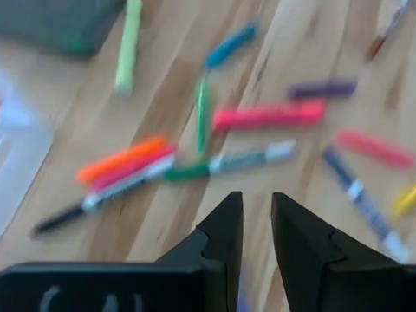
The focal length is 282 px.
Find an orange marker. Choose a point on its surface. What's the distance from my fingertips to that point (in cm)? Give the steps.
Where the fingertips would meet: at (261, 208), depth: about 11.0 cm
Orange marker: at (125, 159), depth: about 27.0 cm
Forward = object depth - fingertip depth = 27.0 - 11.0 = 16.0 cm
Right of the fingertips: about -11.6 cm
Down from the fingertips: about -1.8 cm
Total distance = sqrt(forward^2 + right^2 + down^2) = sqrt(16.0^2 + (-11.6)^2 + (-1.8)^2) = 19.8 cm
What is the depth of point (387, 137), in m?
0.324
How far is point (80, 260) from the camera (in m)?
0.246
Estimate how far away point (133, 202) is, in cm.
26.7
